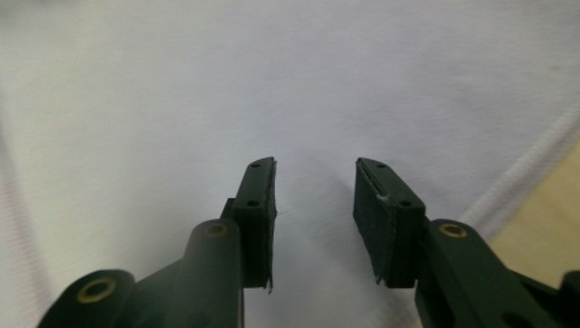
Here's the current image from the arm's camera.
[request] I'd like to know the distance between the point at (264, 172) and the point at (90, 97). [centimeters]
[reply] 16.4 centimeters.
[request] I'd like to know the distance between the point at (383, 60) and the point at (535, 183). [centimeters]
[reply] 9.5 centimeters.
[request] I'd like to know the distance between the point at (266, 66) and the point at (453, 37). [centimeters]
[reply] 10.8 centimeters.
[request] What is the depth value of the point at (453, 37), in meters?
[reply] 0.166 meters.
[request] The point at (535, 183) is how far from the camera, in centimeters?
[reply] 13.3 centimeters.
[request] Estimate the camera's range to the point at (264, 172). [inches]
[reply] 3.6 inches.
